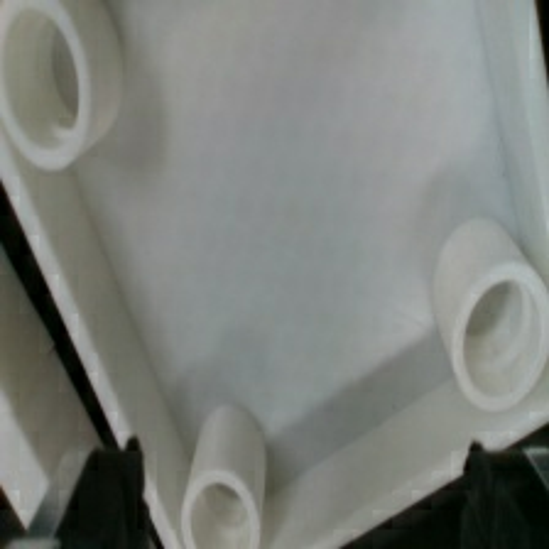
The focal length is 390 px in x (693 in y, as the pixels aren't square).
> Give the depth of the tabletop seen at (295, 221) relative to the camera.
16.2 cm
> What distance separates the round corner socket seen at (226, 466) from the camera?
16.9 cm
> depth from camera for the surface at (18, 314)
16.4 cm
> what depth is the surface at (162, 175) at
16.0 cm
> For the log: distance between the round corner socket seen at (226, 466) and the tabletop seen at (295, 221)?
6.7 cm
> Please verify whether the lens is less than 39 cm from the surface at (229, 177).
Yes
